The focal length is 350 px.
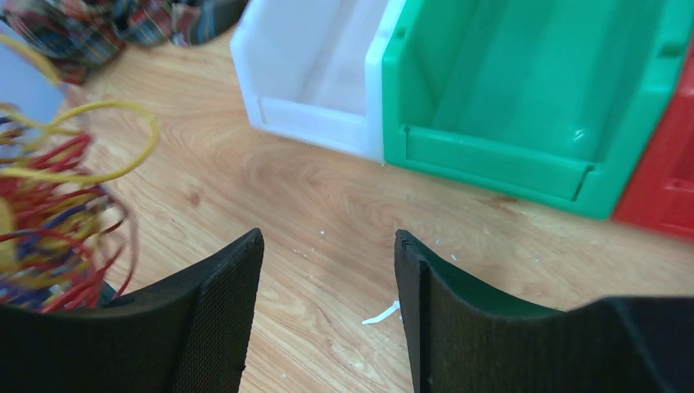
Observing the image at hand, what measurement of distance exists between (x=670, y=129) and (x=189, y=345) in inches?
7.04

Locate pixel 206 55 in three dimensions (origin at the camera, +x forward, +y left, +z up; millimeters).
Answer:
(385, 151, 153)

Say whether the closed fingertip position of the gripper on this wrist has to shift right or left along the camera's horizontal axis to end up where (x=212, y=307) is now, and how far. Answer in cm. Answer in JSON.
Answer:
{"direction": "left", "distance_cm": 2.8}

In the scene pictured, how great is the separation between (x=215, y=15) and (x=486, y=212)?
1.109 ft

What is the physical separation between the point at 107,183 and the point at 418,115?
0.364 metres

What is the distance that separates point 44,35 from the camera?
416mm

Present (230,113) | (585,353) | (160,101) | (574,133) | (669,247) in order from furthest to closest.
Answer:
(160,101), (230,113), (574,133), (669,247), (585,353)

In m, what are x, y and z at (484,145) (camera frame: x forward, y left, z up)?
(0.183, -0.073, 0.026)

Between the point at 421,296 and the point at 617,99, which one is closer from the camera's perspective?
the point at 421,296

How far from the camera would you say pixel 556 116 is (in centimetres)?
21.3

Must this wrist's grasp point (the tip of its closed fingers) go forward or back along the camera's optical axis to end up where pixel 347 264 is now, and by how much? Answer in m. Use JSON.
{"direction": "forward", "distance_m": 0.098}

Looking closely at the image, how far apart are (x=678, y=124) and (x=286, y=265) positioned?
0.232 metres

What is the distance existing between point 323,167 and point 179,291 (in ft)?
0.662

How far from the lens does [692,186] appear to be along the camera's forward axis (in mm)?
143

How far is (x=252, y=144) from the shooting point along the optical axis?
31.8cm

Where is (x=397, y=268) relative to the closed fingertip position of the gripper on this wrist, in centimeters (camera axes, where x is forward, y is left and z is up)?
(-0.6, -2.8, -1.1)

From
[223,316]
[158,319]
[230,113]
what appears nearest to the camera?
[158,319]

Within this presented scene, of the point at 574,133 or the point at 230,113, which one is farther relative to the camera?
the point at 230,113

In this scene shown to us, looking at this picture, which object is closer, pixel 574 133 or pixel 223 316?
pixel 223 316

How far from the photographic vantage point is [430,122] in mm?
241

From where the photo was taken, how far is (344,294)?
0.241m

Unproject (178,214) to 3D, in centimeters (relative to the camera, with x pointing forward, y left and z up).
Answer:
(33.3, 15.7, -1.9)

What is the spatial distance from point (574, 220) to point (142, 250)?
0.359 m

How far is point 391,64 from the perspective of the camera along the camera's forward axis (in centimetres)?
18.3

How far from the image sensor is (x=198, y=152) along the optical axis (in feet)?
1.135

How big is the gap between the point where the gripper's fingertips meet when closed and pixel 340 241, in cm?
10.6

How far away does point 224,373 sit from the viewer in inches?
3.94
